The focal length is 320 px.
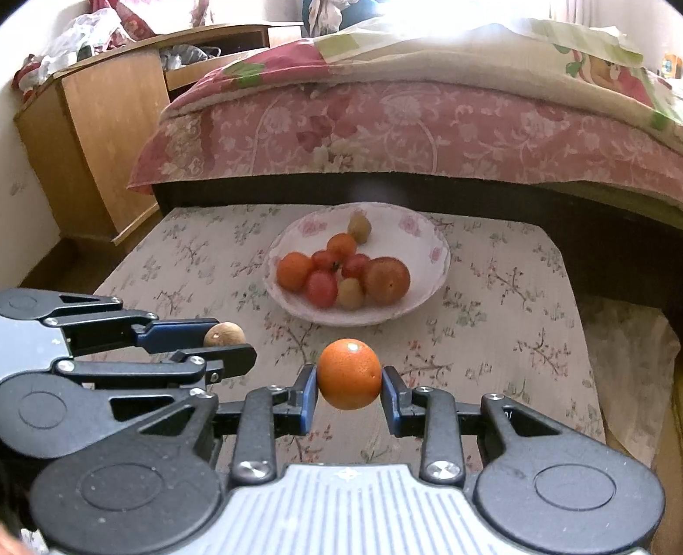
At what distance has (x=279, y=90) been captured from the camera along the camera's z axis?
1.254 feet

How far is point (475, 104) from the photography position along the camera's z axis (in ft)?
1.06

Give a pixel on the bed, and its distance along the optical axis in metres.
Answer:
(409,122), 0.353 metres

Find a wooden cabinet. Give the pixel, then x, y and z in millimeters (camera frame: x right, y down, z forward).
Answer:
(104, 139), at (-631, -380, 641)

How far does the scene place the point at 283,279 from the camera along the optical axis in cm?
30.0

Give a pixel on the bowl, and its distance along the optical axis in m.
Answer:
[433, 266], 0.303 m

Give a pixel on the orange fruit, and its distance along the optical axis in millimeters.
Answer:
[349,373], 128 millimeters

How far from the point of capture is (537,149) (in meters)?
0.31

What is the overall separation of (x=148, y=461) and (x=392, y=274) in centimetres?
24.0

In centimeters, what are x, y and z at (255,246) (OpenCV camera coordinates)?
(-10.8, -4.0, 39.9)

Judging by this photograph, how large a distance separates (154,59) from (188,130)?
60.7cm

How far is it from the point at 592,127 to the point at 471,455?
0.39 metres

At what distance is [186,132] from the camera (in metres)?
0.43

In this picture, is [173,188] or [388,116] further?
[173,188]

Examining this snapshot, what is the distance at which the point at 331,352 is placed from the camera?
0.14 meters

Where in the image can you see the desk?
(510, 309)

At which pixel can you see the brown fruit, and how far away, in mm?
(224, 334), 178 mm

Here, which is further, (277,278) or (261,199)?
(261,199)

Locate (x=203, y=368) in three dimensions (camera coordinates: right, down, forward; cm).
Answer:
(-6.3, 4.0, 13.4)

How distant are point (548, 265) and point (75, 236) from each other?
1.29m

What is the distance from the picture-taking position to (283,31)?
4.133 feet

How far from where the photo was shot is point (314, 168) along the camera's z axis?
41.0 cm

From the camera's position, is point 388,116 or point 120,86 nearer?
point 388,116
